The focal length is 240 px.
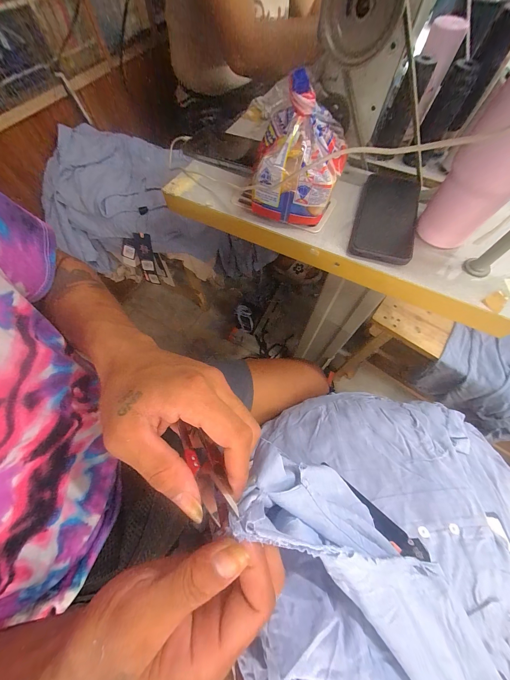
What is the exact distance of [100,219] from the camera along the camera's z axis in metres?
0.671

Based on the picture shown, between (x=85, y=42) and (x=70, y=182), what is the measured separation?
33.9cm

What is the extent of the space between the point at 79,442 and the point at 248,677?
0.327m

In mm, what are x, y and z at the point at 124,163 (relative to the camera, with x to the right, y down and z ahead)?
(-374, -506, 683)

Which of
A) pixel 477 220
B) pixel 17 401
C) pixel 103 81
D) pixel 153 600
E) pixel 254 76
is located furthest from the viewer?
pixel 103 81

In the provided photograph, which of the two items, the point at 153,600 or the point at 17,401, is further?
the point at 17,401

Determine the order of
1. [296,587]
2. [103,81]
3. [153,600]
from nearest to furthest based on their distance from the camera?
[153,600] → [296,587] → [103,81]

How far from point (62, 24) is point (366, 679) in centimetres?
121.4

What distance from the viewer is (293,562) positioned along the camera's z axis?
0.258 m

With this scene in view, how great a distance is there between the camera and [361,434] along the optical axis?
0.377 meters

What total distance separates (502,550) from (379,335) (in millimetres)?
434

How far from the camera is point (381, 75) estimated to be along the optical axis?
33.1 cm

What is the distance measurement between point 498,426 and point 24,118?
4.426 feet

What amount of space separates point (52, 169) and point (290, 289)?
0.882 meters

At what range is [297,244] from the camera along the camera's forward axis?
0.340 m

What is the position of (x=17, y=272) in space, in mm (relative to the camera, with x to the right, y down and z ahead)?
(-226, -65, 226)

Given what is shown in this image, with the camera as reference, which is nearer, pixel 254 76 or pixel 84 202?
pixel 254 76

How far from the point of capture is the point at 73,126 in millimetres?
640

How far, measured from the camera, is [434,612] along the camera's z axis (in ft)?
0.797

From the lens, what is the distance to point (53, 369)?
0.235 m

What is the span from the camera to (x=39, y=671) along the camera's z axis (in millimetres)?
148

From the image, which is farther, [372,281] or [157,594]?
[372,281]

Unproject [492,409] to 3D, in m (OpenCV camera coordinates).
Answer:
(0.543, 0.160, 0.545)
